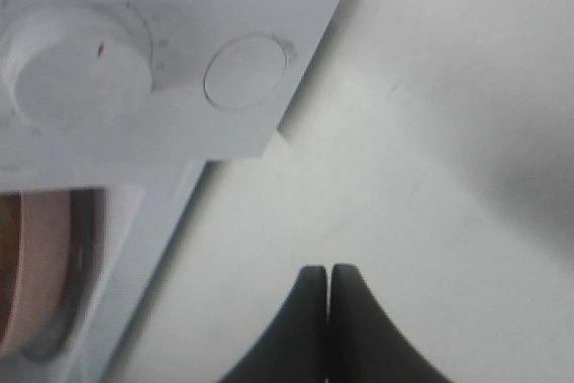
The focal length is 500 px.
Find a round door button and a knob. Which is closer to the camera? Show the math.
Round door button: at (245, 73), depth ~ 19.2 cm
Knob: at (70, 75), depth ~ 13.6 cm
Compare the depths: 13.6 < 19.2
Closer: knob
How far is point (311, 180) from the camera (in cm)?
23.3
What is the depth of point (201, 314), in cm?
30.2
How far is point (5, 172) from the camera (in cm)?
16.6
